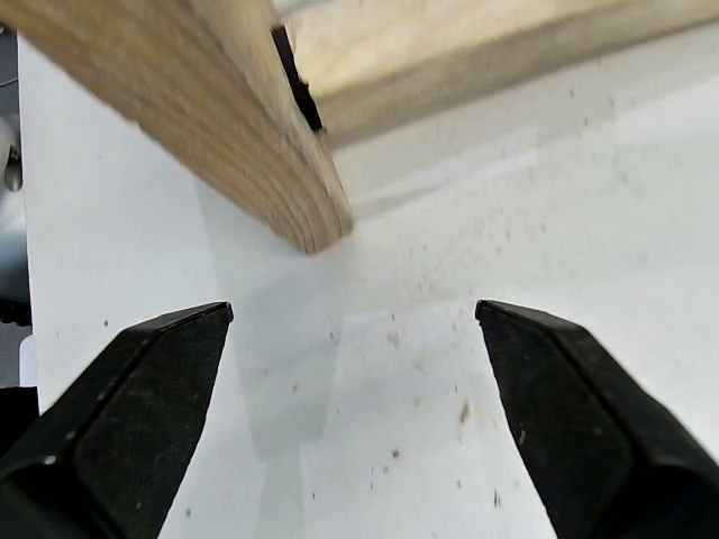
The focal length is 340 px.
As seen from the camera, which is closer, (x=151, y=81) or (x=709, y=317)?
(x=151, y=81)

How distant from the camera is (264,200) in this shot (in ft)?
0.35

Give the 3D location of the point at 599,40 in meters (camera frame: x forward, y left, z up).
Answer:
(0.130, -0.093, 0.096)

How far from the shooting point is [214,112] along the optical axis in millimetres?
74

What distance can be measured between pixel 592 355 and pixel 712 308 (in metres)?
0.09

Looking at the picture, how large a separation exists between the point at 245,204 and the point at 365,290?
0.06 m

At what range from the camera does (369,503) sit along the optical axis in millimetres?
117

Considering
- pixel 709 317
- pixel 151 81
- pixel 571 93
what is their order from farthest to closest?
pixel 571 93
pixel 709 317
pixel 151 81

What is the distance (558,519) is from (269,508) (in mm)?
100

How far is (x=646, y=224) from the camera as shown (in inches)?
4.63

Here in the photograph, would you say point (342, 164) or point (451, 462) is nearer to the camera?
point (451, 462)

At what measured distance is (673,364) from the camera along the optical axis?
0.353 ft

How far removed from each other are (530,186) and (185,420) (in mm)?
135

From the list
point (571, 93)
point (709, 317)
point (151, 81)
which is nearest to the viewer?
point (151, 81)

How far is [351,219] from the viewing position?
0.14 metres

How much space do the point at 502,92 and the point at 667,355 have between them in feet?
0.37

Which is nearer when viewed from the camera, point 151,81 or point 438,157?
point 151,81

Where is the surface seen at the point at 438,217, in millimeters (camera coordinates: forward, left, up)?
(136, -33, 29)

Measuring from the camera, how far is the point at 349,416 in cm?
12.6

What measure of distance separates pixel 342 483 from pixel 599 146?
0.15 metres

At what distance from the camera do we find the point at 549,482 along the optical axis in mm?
66

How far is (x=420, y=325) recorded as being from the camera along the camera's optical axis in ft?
0.42

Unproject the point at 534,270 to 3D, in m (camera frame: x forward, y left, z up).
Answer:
(0.124, -0.064, 0.007)
